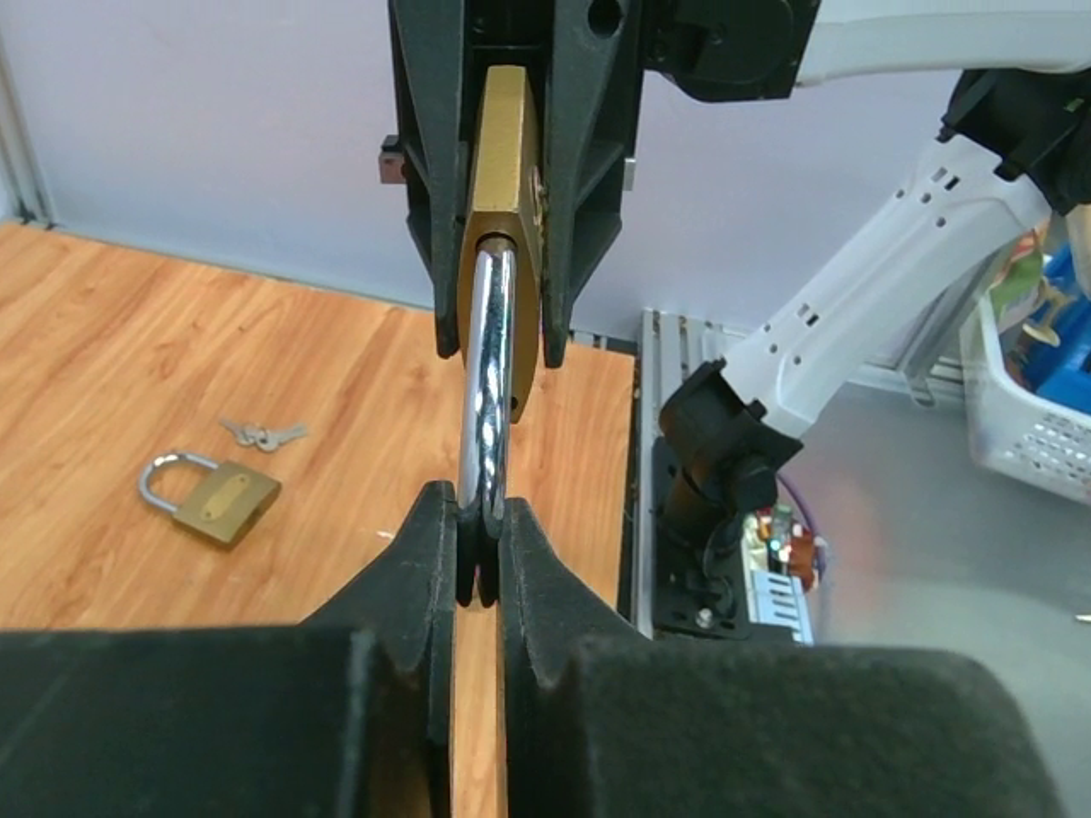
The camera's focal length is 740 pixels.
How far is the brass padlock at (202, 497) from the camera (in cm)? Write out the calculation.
Actual size ≈ 5.4 cm
Edge pixels: (189, 526), (218, 464)
Apparent size = √((218 - 189)² + (526 - 464)²) = 68 px
Distance = focal length × actual size / apparent size = 740 × 5.4 / 68 = 58.8 cm
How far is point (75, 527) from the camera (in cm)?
53.1
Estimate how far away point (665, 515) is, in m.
0.580
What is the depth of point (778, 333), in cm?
47.4
